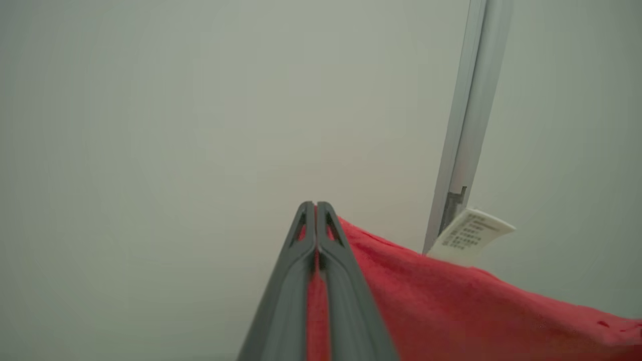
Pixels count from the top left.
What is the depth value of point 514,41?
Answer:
32.9 centimeters
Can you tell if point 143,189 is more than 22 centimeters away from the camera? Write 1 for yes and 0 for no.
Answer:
1
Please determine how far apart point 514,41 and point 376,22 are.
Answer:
19.8 centimeters
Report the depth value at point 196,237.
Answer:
37.4 centimeters
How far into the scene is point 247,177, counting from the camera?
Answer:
35.7 centimeters
